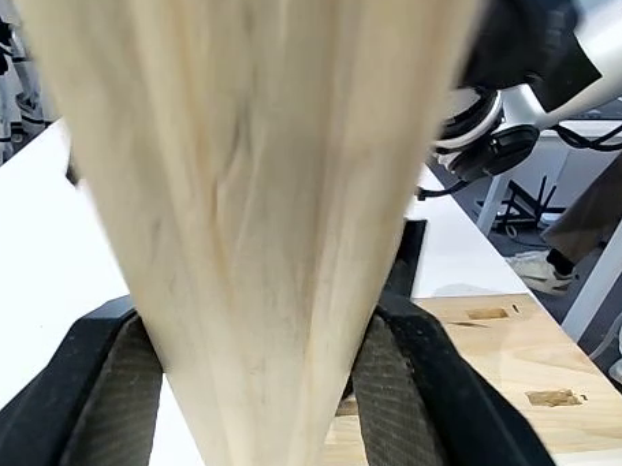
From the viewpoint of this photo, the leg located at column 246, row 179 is 5.1 cm away.
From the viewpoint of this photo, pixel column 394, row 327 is 7.4 cm away.
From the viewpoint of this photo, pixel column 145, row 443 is 7.5 cm away.
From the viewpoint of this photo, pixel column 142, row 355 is 7.4 cm away.
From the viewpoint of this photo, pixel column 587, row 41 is 31.6 cm away.
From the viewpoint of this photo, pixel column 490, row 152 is 32.3 cm away.
